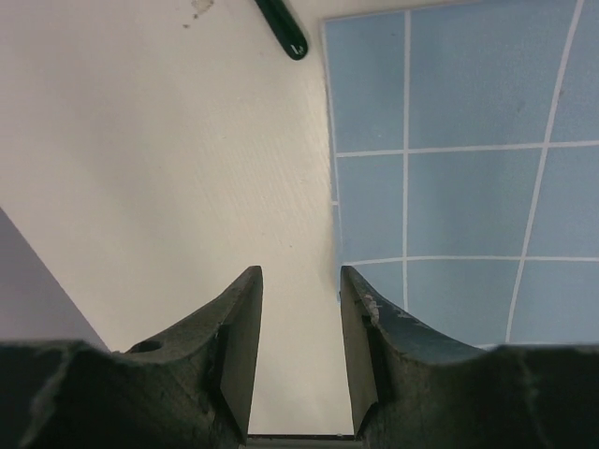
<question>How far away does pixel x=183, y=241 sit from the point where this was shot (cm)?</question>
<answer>Pixel x=183, y=241 sits about 31.4 centimeters away.</answer>
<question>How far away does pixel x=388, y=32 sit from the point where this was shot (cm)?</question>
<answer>Pixel x=388, y=32 sits about 20.4 centimeters away.</answer>
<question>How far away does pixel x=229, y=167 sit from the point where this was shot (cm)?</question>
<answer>Pixel x=229, y=167 sits about 26.9 centimeters away.</answer>
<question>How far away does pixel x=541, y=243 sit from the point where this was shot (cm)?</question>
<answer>Pixel x=541, y=243 sits about 24.9 centimeters away.</answer>
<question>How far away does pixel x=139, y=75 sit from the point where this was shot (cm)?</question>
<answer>Pixel x=139, y=75 sits about 24.6 centimeters away.</answer>
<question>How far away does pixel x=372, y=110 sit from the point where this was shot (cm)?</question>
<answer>Pixel x=372, y=110 sits about 22.8 centimeters away.</answer>
